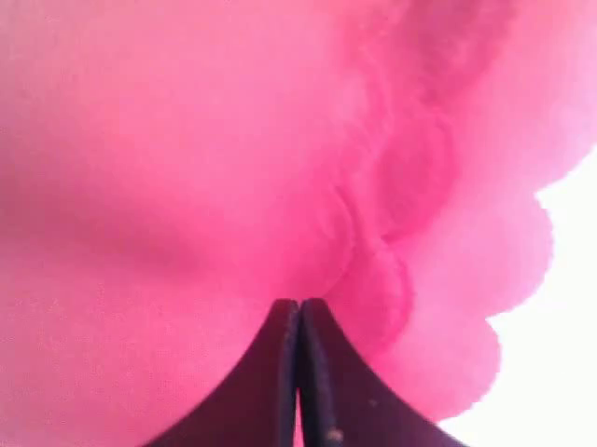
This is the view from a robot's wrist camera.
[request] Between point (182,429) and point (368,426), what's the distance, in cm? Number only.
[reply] 2.6
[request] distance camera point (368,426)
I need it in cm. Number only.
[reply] 6.5
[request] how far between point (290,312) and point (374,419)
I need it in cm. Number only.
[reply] 4.1
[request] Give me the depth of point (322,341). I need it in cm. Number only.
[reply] 9.3
